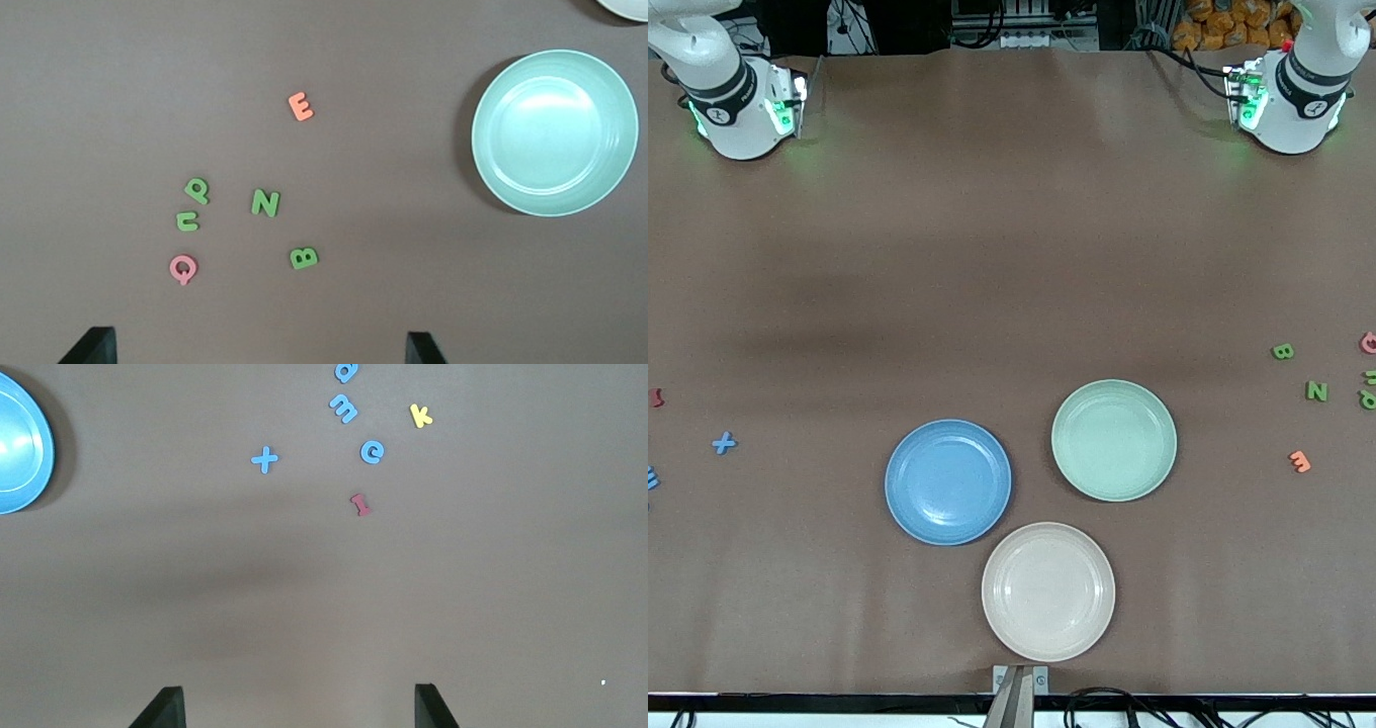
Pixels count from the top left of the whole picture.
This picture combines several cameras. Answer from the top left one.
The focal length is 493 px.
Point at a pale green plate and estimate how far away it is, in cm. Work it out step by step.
Pixel: (553, 131)
Opposite edges: (472, 133), (638, 133)
Apparent span = 638 - 472 = 166 px
Physical span ~ 19.6 cm
Depth = focal length * physical span / apparent span = 493 * 19.6 / 166 = 58.2 cm
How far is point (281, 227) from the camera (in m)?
0.622
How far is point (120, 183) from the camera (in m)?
0.617
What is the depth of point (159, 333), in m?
0.640
